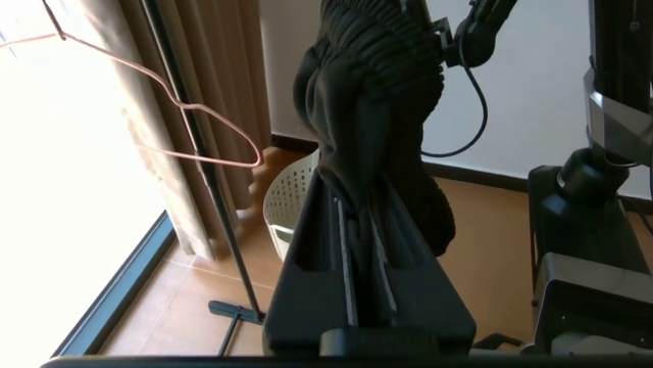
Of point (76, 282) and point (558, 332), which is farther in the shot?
point (76, 282)

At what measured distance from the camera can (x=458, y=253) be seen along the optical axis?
1.395 metres

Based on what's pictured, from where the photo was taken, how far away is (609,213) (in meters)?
0.561

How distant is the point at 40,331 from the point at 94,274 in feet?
0.716

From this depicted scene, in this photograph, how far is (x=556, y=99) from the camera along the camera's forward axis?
50.62 inches

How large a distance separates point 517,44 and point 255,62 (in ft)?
3.397

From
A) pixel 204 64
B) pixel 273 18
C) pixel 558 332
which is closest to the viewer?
pixel 558 332

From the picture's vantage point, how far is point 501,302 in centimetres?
124.2

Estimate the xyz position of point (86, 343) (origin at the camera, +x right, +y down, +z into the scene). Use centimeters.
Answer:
(-80.9, 54.3, 111.5)

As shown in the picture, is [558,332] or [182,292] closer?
[558,332]

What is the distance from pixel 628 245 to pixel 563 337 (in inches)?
7.92

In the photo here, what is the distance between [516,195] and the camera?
161.5 centimetres

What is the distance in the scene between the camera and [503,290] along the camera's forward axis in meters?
1.274

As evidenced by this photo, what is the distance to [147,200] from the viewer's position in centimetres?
135.2

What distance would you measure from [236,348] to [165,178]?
0.626 metres

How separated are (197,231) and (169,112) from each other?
476 mm

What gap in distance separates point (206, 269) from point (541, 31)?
1.543m

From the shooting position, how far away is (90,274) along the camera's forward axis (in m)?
1.185

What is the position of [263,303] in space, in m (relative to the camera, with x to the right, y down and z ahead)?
(-0.231, 0.454, 1.267)

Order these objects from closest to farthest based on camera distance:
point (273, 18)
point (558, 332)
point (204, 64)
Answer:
point (558, 332) → point (204, 64) → point (273, 18)

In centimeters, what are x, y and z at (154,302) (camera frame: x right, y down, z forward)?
(-65.1, 45.2, 126.4)

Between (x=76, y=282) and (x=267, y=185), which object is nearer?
(x=76, y=282)

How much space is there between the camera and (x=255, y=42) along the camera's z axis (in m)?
1.376
